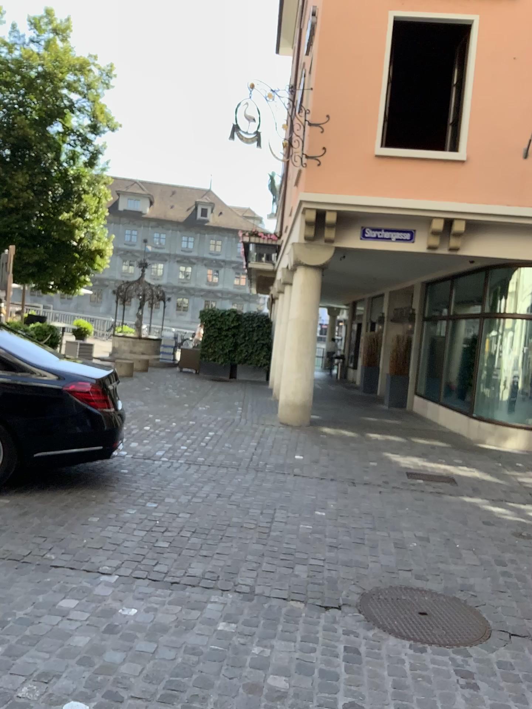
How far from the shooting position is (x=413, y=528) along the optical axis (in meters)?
4.69

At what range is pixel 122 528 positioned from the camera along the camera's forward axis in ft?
13.9

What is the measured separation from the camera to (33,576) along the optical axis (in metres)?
3.39

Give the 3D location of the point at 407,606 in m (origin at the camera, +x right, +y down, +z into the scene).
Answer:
(0.81, 1.47, 3.44)

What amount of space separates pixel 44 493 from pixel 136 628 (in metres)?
2.35

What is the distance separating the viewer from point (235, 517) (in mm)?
4656

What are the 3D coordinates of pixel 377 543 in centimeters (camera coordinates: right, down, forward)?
(80, 140, 436)

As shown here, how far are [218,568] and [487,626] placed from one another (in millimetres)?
1585

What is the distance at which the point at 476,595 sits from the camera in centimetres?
367

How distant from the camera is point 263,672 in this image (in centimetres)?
261

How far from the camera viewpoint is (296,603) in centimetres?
332

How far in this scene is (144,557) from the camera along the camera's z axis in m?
3.79

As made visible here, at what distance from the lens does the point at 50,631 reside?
2.80 metres

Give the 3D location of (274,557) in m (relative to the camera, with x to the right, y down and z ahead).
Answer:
(0.05, 1.36, 3.96)
